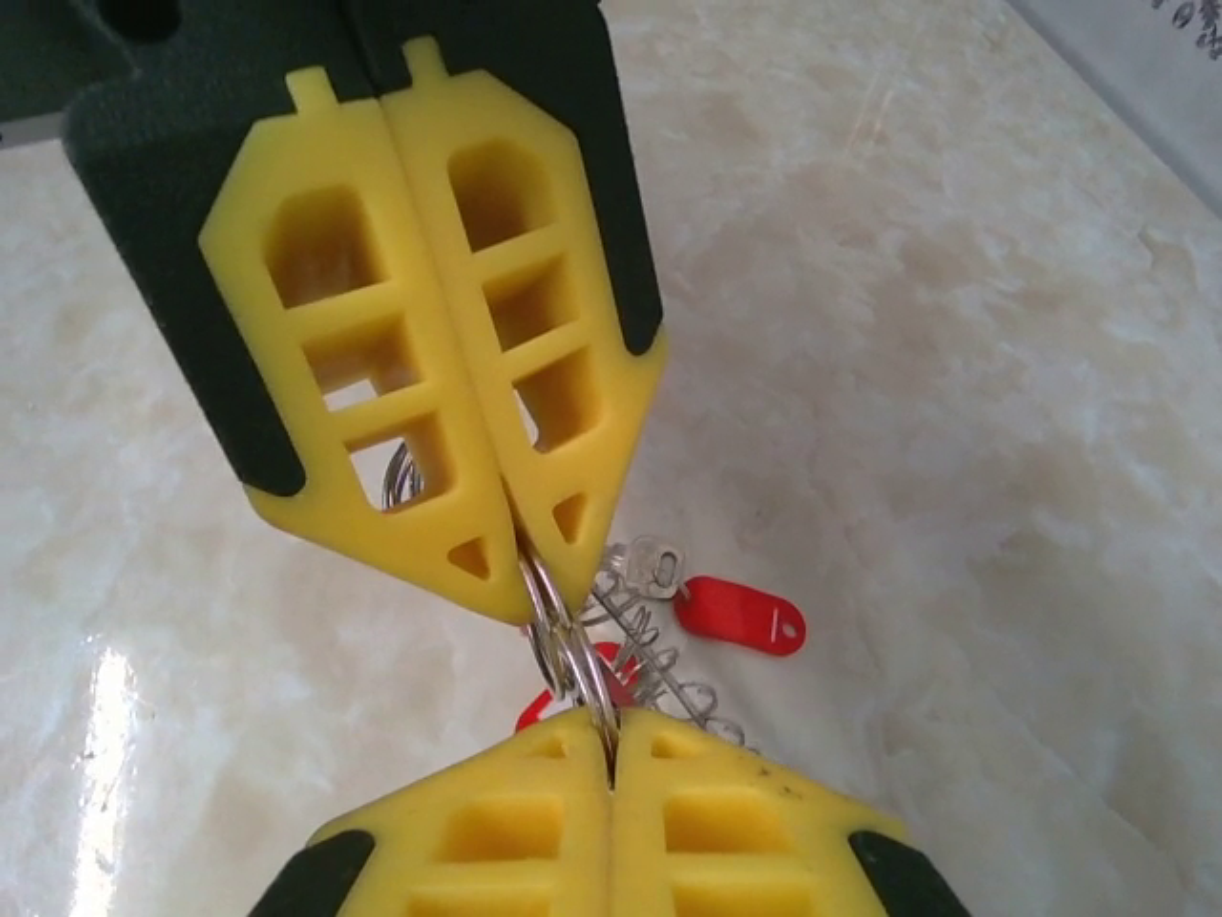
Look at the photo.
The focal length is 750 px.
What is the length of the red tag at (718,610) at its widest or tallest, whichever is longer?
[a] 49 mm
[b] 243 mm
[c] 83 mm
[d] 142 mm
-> a
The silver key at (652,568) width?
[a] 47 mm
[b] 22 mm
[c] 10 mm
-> b
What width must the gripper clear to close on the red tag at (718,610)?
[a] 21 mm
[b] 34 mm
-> a
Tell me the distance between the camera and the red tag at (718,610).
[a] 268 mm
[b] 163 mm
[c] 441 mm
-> a
